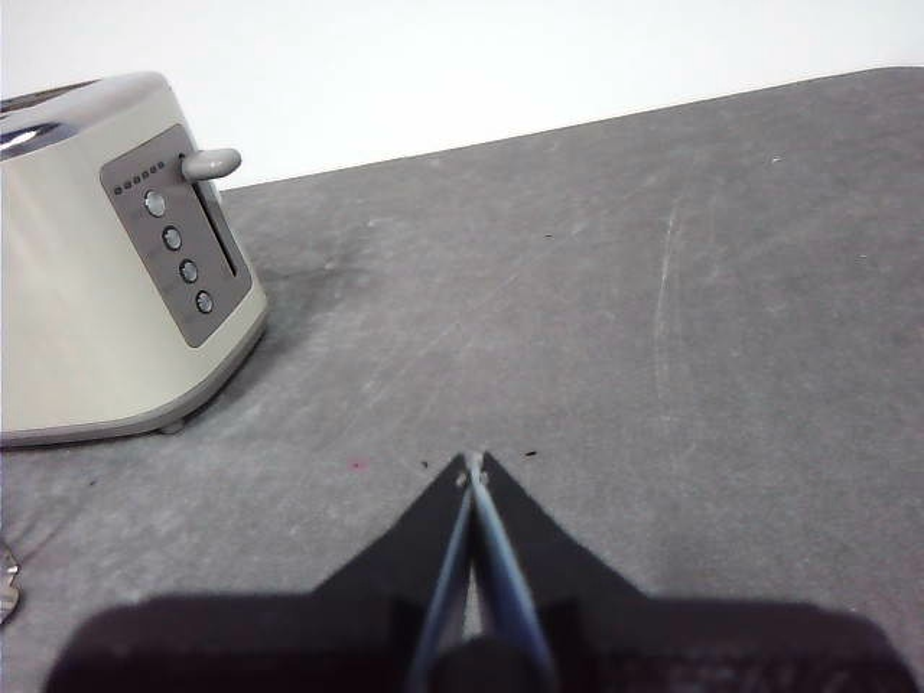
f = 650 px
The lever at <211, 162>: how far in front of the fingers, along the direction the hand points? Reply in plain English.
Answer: The axial distance from the jaws to the lever at <211, 162> is 0.27 m.
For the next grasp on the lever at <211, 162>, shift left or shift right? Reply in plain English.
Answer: In the photo, the lever at <211, 162> is found to the left of the gripper.
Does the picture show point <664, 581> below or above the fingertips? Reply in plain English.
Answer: In the picture, point <664, 581> is below the fingertips.
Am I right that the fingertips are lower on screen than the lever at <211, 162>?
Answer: Yes.
